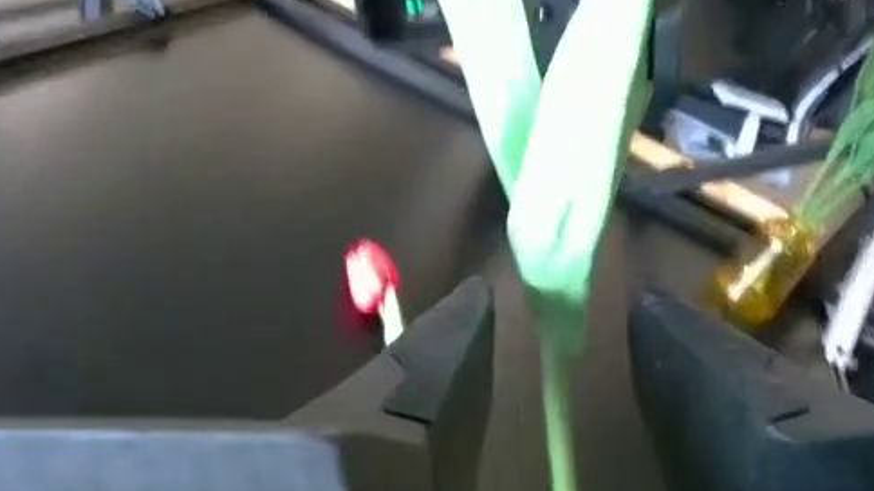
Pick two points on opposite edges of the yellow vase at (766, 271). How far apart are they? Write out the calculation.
Real span ≈ 5.9 cm
Endpoints: (737, 253), (791, 288)
Span in the image = √((791 - 737)² + (288 - 253)²) = 64 px
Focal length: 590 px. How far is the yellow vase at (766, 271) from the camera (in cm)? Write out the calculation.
Distance from the camera = focal length × real span / span in the image = 590 × 5.9 / 64 = 54.4 cm
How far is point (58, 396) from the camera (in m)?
0.286
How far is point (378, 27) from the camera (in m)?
0.189
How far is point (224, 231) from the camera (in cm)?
40.6
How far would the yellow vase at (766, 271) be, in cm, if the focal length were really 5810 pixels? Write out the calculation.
Distance from the camera = focal length × real span / span in the image = 5810 × 5.9 / 64 = 535.6 cm
